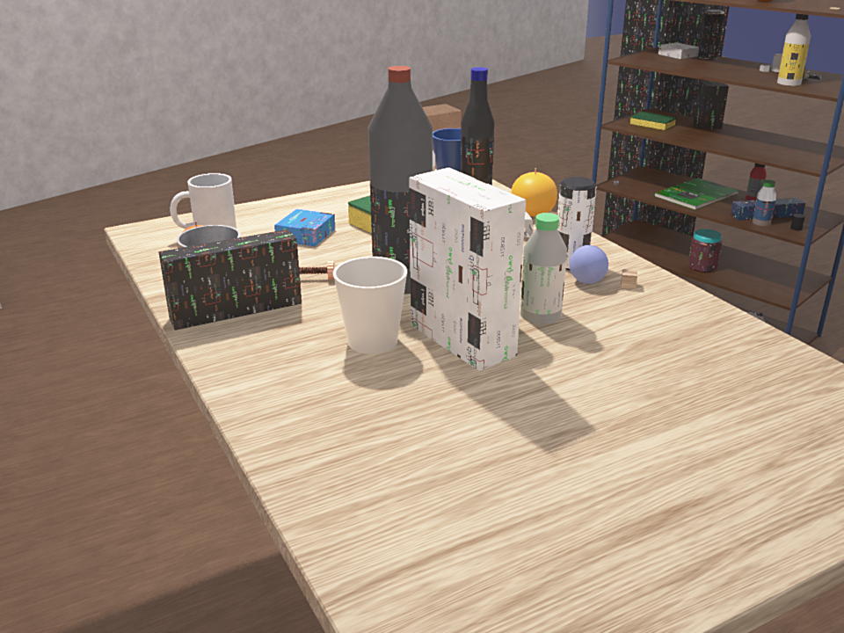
The cup @ (371, 304) is how far from the camera?
(a) 103.5 centimetres (b) 61.1 centimetres
Answer: a
Judge whether the point at (380, 167) lies more than 70 centimetres away from the camera.
(a) No (b) Yes
Answer: b
Say how far the point at (380, 167) is from the bolt @ (320, 270).
(a) 19.9 centimetres (b) 33.6 centimetres (c) 11.7 centimetres
Answer: a
depth of the bolt @ (320, 270)
(a) 126.4 centimetres (b) 197.9 centimetres
Answer: a
Which one is more in the foreground, the bottle @ (543, 272) or the point at (719, 271)?
(a) the bottle @ (543, 272) (b) the point at (719, 271)
Answer: a
Roughly how far is the bottle @ (543, 272) from the cup @ (371, 304) in the actual scene?
(a) 39.7 centimetres (b) 8.5 centimetres (c) 14.2 centimetres (d) 23.7 centimetres
Answer: d
The point at (807, 475) is how far from the camera?
(a) 86.4 centimetres (b) 178.5 centimetres
Answer: a
